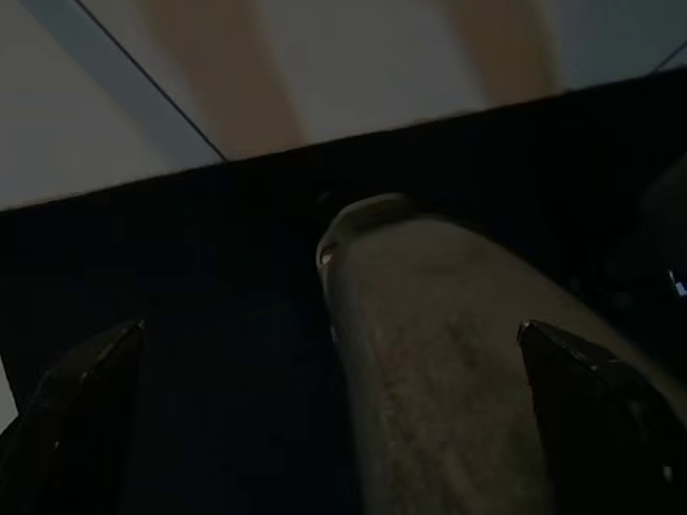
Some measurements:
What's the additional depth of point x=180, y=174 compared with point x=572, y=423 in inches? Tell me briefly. Subtracting the depth of point x=572, y=423 from that of point x=180, y=174 gives 18.8 inches.
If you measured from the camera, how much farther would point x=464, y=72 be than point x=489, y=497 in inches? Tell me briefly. Behind point x=489, y=497, at a greater camera distance, sits point x=464, y=72, by 18.9 inches.
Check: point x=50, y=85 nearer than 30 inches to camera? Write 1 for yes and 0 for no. 1
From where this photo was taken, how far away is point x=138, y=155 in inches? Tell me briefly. The camera is separated from point x=138, y=155 by 22.1 inches.
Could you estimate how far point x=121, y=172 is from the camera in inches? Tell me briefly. Point x=121, y=172 is at a depth of 22.1 inches.
